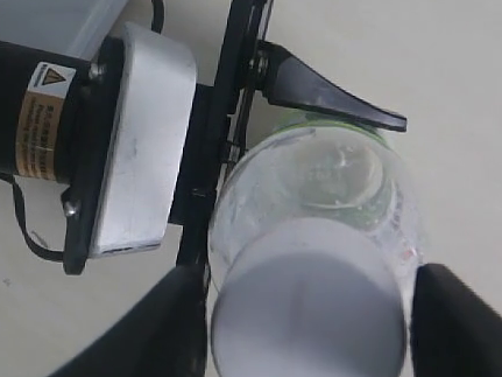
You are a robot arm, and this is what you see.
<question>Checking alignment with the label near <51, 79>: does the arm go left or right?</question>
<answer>left</answer>
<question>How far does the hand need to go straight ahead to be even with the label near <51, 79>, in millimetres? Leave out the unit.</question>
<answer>133</answer>
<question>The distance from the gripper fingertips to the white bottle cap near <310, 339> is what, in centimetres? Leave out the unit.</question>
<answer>1.1</answer>
